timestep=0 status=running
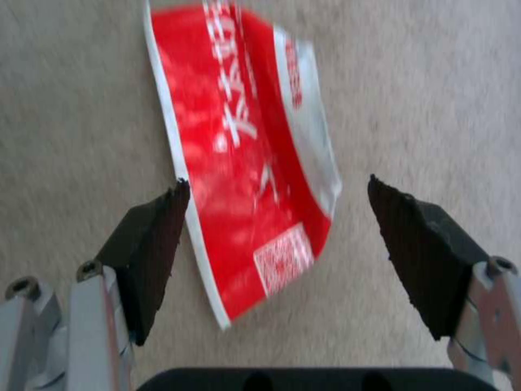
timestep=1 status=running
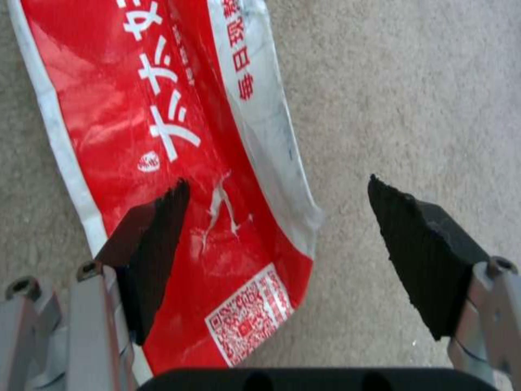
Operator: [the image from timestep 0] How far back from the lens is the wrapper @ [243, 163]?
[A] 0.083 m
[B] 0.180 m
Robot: [B] 0.180 m
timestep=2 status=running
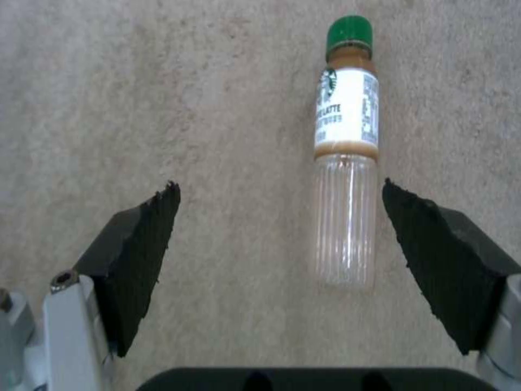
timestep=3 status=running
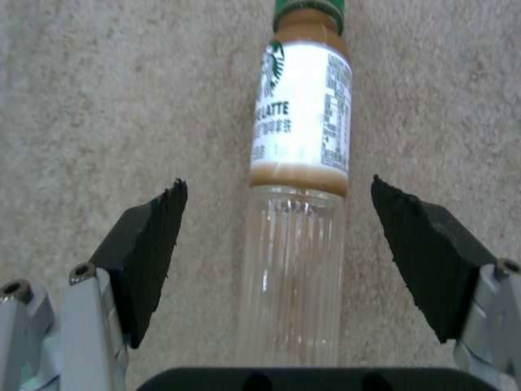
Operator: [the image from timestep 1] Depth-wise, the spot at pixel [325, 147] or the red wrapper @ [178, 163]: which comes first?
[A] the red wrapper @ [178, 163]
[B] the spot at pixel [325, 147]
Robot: [A] the red wrapper @ [178, 163]
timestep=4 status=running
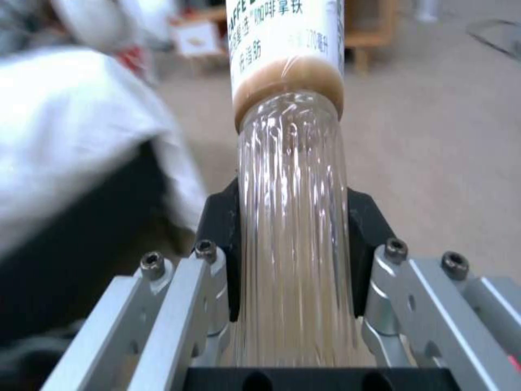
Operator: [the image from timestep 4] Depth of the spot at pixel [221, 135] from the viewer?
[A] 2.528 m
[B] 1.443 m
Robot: [B] 1.443 m
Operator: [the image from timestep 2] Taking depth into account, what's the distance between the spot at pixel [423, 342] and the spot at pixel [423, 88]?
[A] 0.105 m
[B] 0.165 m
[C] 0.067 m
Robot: [B] 0.165 m
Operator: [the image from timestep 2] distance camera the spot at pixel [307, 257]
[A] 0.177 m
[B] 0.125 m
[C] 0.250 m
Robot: [C] 0.250 m
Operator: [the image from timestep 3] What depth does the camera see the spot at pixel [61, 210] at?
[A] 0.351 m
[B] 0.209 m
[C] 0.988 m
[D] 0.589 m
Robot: [B] 0.209 m
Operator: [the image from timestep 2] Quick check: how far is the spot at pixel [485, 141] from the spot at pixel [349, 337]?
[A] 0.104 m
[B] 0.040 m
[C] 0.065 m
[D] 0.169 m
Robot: [D] 0.169 m
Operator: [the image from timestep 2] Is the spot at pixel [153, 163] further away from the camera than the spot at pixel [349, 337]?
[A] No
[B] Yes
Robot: [B] Yes
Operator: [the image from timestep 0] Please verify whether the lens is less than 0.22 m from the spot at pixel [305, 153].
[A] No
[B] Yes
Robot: [B] Yes
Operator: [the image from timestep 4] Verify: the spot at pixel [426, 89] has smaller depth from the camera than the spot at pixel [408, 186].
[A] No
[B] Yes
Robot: [A] No
